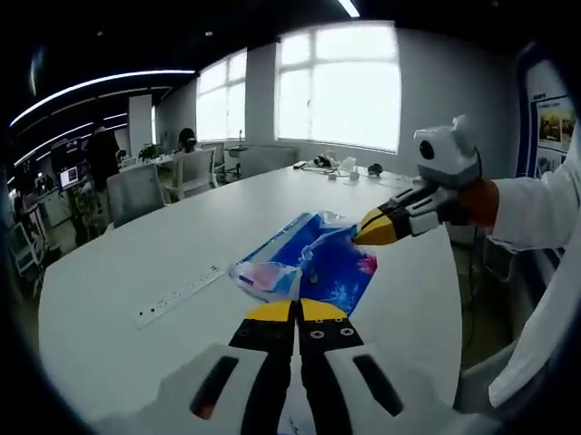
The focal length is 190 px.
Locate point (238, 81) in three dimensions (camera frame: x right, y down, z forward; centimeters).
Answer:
(-104.1, -240.6, 266.9)

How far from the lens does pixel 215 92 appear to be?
3.022 meters

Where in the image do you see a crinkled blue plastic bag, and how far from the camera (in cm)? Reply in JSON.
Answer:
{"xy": [318, 264], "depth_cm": 15.6}

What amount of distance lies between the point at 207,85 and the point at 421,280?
457.9 cm

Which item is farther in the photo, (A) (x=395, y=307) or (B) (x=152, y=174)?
(B) (x=152, y=174)

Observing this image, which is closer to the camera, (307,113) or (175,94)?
(307,113)

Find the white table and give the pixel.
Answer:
(128, 272)

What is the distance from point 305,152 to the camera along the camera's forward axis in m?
2.493

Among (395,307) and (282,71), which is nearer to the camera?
(395,307)

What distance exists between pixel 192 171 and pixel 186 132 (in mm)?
430

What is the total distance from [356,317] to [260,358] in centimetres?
33.2

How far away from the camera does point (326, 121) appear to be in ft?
7.341

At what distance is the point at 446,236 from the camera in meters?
0.583

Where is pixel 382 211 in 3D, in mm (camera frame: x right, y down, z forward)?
(100, -5, 207)

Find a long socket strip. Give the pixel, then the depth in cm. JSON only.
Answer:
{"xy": [180, 292], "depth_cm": 35.4}

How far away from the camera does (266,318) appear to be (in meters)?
0.088

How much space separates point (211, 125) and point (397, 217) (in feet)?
13.519

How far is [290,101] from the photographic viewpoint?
238.4cm

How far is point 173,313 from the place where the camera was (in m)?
0.299

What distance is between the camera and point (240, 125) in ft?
9.802
